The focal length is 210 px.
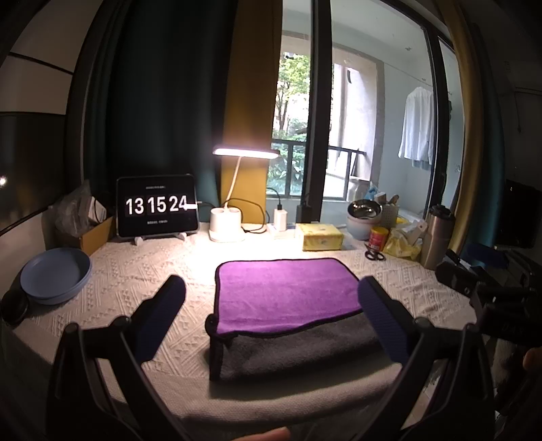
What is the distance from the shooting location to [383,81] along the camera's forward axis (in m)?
1.88

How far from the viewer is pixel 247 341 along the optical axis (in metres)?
0.23

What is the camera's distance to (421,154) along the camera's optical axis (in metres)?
1.46

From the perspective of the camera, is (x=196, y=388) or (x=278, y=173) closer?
(x=196, y=388)

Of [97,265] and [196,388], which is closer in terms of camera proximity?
[196,388]

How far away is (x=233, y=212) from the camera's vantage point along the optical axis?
60.9 centimetres

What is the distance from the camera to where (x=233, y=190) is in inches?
24.27

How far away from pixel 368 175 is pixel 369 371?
2.48m

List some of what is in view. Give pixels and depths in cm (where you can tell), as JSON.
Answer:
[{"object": "yellow tissue pack", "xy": [321, 236], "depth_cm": 54.8}, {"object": "blue plate", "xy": [54, 275]}, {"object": "lit desk lamp", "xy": [227, 224], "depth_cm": 60.4}, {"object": "tablet clock", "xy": [156, 207], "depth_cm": 53.7}]

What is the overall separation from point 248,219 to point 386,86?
2.58 metres

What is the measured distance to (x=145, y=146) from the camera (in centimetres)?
52.9

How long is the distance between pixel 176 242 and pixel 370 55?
9.351 feet

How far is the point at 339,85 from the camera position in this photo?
2432mm

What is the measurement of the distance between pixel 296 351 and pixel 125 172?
2.193 feet

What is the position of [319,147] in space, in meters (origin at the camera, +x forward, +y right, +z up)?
(0.747, 0.194, 0.274)

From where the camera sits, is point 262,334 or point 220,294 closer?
point 262,334

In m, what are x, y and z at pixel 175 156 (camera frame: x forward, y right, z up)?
(0.571, -0.285, 0.193)

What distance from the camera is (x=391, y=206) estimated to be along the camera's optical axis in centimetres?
64.2
